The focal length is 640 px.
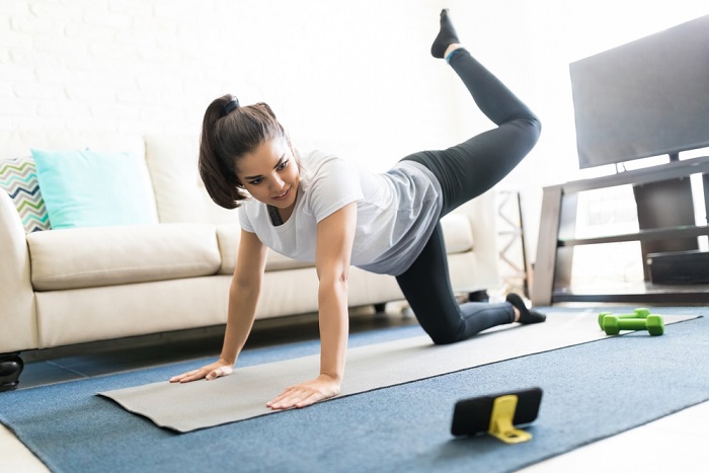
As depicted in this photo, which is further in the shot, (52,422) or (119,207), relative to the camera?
(119,207)

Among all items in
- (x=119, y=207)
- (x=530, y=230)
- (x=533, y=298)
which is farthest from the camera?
(x=530, y=230)

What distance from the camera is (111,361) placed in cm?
256

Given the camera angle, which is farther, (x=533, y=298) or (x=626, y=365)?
(x=533, y=298)

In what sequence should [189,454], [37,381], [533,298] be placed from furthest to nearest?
[533,298]
[37,381]
[189,454]

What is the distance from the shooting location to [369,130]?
13.9ft

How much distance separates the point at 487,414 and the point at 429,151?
1.20 metres

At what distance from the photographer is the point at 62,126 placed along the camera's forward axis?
123 inches

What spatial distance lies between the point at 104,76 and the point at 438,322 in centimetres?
225

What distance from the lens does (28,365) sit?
2.72 meters

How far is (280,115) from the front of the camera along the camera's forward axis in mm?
3799

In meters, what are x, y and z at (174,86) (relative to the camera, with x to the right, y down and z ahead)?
(-0.96, -0.80, 3.44)

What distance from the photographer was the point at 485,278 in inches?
119

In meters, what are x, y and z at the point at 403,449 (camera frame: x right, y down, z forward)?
(0.07, 0.31, 0.94)

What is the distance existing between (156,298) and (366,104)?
2424 millimetres

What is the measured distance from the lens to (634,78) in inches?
116

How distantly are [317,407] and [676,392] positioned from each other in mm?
660

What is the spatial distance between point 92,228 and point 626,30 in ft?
10.0

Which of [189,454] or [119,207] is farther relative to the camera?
[119,207]

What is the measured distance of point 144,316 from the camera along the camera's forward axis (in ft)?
7.18

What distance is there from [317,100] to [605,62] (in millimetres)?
1697

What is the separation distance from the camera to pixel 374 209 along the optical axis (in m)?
1.68

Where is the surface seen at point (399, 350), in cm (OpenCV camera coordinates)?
(14, 35, 197)
